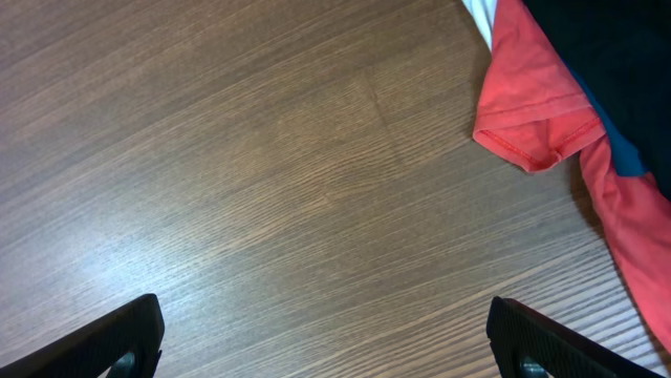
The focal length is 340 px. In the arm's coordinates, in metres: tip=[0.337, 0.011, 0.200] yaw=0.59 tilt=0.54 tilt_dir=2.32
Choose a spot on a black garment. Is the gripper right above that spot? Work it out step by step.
Black garment: at (609, 35)
Spot straight below the gripper: (356, 252)
Gap right in the image: about 0.208 m
Gap up in the image: about 0.178 m
Image right, in the arm's axes = (cos(yaw), sin(yaw)) = (cos(0.59), sin(0.59)) = (0.831, 0.556)
Image up, in the arm's axes = (-sin(yaw), cos(yaw)) = (-0.556, 0.831)
Move = gap right * image right + gap up * image up = 0.208 * (0.831, 0.556) + 0.178 * (-0.556, 0.831) = (0.074, 0.264) m
Target = tip + move = (0.337, 0.011) + (0.074, 0.264) = (0.411, 0.275) m
Distance to move = sqrt(0.074^2 + 0.264^2) = 0.274 m
Lined up (within 0.02 m)? 0.274 >= 0.02, so no
